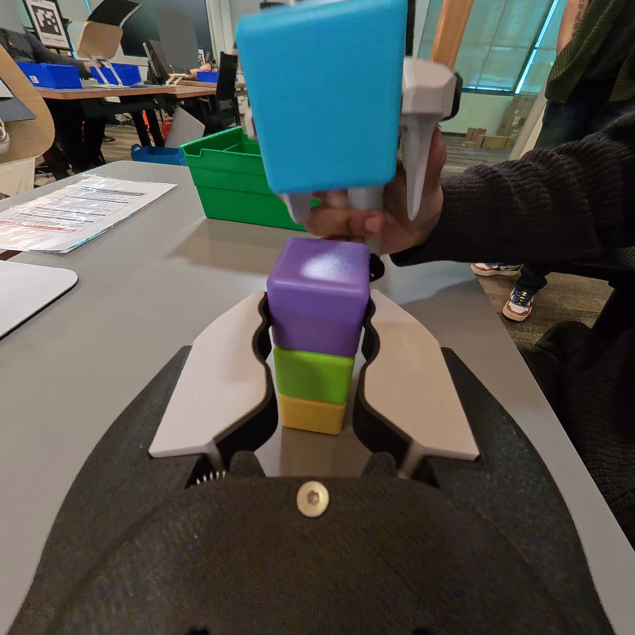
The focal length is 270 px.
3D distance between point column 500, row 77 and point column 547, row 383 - 640.1 centimeters
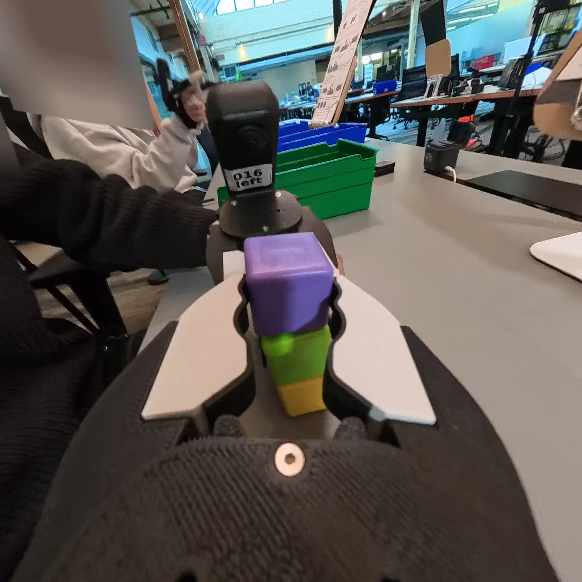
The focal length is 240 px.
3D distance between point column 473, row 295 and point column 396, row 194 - 33.2 centimeters
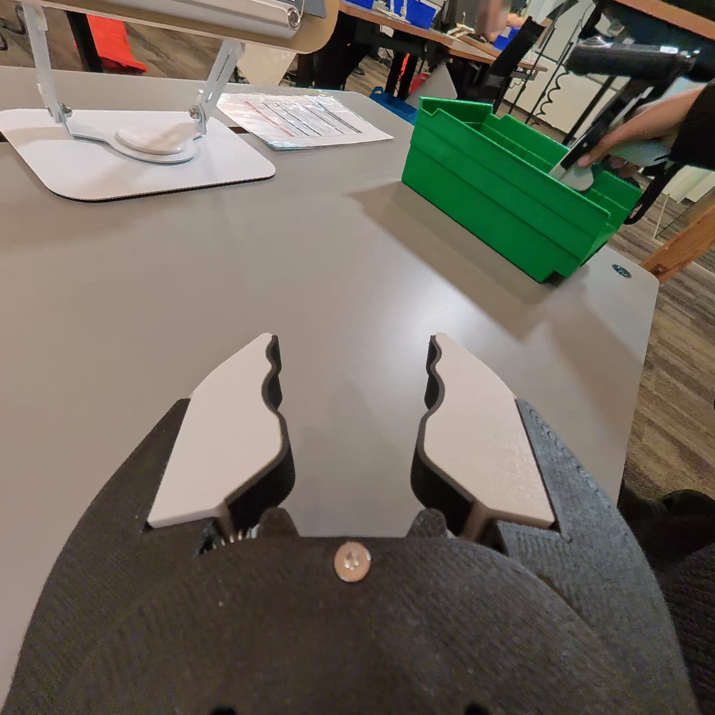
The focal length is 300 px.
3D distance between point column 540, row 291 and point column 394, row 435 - 31.3 centimeters
